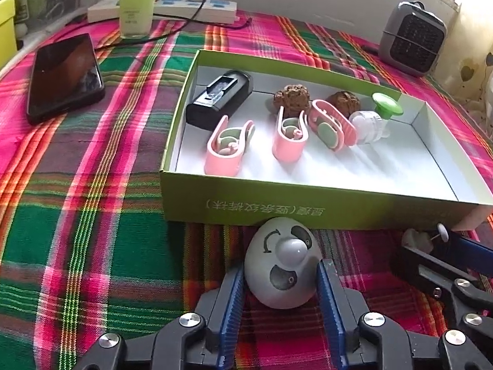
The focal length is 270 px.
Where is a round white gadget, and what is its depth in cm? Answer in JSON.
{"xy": [284, 255], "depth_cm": 11.4}
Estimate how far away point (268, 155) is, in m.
0.185
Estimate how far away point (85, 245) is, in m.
0.112
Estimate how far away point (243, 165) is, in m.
0.172
